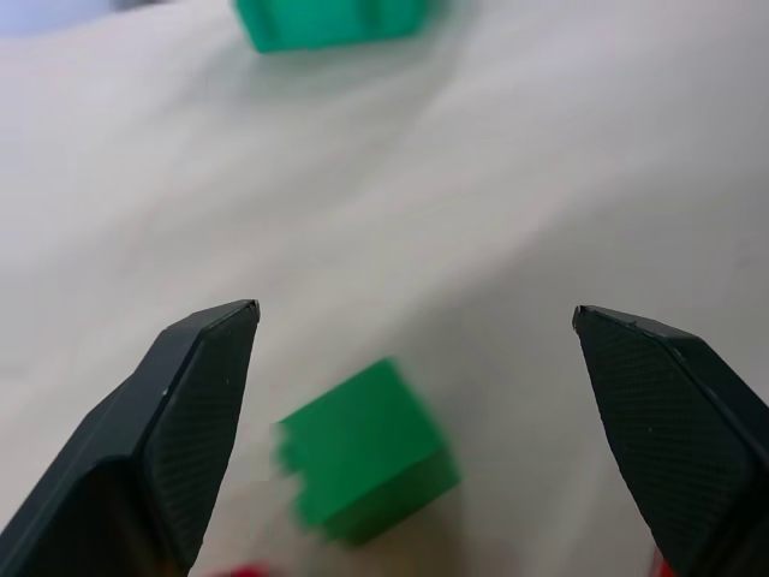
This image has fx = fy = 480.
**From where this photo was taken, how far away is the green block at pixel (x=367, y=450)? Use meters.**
0.12 m.

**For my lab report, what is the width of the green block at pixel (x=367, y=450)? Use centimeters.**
4 cm.

